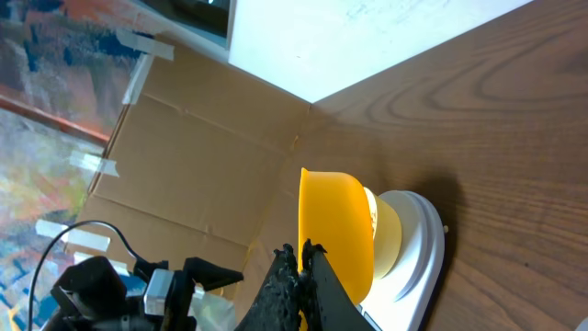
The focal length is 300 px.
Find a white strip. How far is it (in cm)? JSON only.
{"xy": [140, 42], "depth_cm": 101.1}
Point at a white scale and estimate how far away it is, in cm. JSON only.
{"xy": [395, 303], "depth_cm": 33.1}
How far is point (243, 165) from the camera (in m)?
1.107
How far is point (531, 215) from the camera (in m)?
0.258
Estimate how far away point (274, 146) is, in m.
1.130
